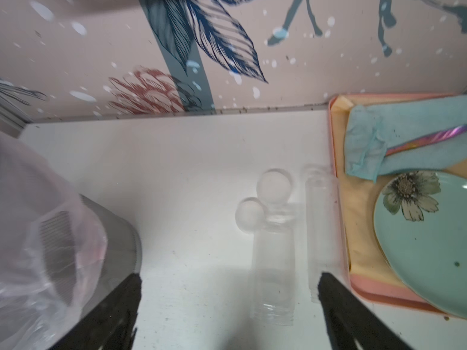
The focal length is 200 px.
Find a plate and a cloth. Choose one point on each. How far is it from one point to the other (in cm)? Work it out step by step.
Plate: at (444, 225), depth ≈ 31.4 cm
Cloth: at (382, 126), depth ≈ 39.7 cm
Offset across the image ≈ 16.5 cm
Depth offset = 39.7 - 31.4 = 8.3 cm
Straight-line distance = √(offset across the image² + depth offset²) = √(16.5² + 8.3²) = 18.5 cm
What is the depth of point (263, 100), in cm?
51.3
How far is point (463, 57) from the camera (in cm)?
38.0
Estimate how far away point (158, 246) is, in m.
0.388
